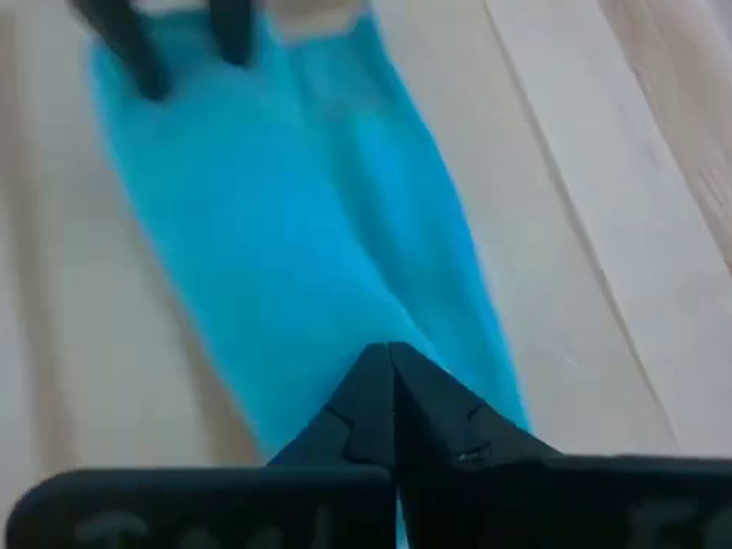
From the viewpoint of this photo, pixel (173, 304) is 6 in away.
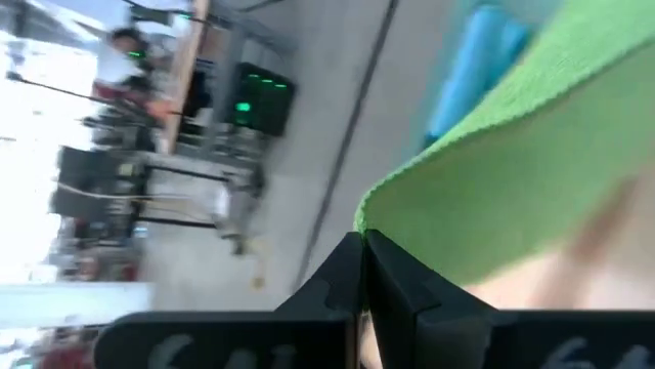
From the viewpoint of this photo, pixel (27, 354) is 117 in away.
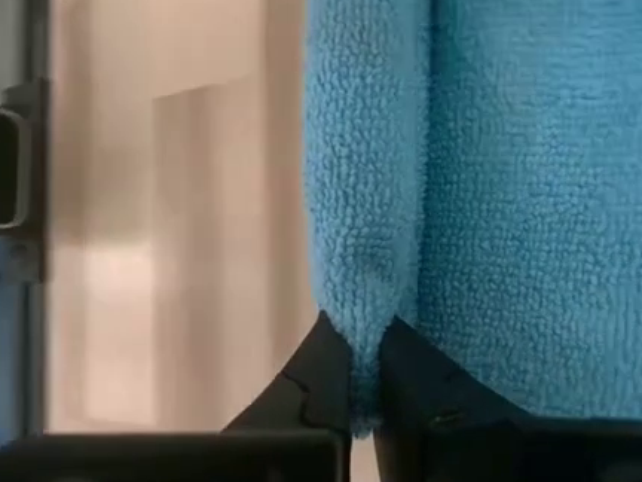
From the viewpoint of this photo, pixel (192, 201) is 6 in away.
